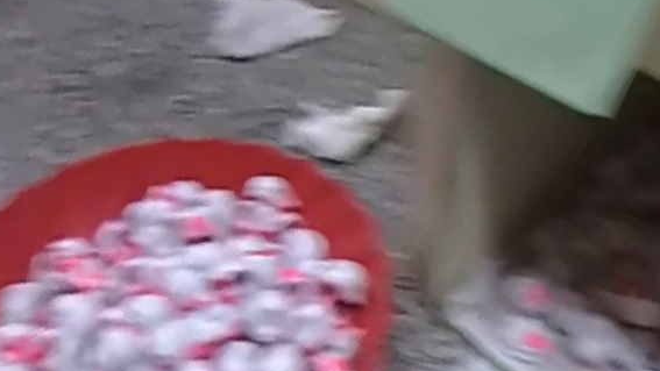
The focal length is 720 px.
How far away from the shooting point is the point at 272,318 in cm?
36.2

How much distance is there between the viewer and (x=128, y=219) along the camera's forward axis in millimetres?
471

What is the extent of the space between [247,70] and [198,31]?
8.0 centimetres

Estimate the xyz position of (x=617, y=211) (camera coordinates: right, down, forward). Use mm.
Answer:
(173, 15, 428)

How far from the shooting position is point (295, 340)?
0.366 m

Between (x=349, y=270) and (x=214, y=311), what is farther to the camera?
(x=349, y=270)

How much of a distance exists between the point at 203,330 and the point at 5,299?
0.144m

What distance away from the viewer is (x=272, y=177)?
1.520ft

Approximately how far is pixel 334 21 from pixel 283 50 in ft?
0.201

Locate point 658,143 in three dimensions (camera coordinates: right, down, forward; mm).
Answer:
(207, -26, 447)

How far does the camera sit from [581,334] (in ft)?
1.211

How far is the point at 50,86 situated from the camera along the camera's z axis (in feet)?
2.119

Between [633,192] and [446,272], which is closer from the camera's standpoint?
[446,272]

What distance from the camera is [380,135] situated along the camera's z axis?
20.97 inches

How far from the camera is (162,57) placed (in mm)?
671

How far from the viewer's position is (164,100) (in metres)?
0.612

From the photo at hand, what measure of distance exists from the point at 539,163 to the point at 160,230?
239mm

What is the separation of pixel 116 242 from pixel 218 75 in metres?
0.229

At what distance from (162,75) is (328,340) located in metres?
0.357

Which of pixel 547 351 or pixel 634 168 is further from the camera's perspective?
pixel 634 168

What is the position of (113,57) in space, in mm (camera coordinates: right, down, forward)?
(-200, -118, 678)
